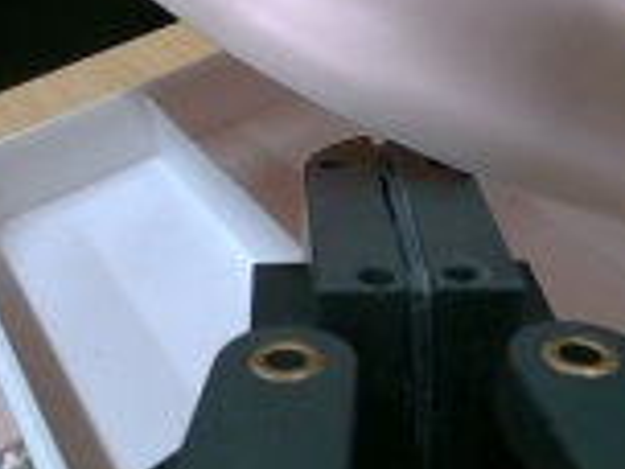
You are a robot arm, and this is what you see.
The surface at column 293, row 454 or the surface at column 491, row 466, which one's closer?
Answer: the surface at column 293, row 454
Which of the surface at column 269, row 290 and the surface at column 351, row 129 is the camera farther from?
Answer: the surface at column 351, row 129
Check which of the surface at column 355, row 183 and the surface at column 158, row 183 is farther from the camera.
Answer: the surface at column 158, row 183
Distance from camera to the surface at column 577, row 392: does it exceed 9 centimetres?
Answer: nope
Between the surface at column 351, row 129 and the surface at column 491, row 466, how far is it? Roughly is fine. Spell it out.
Answer: twenty-three centimetres
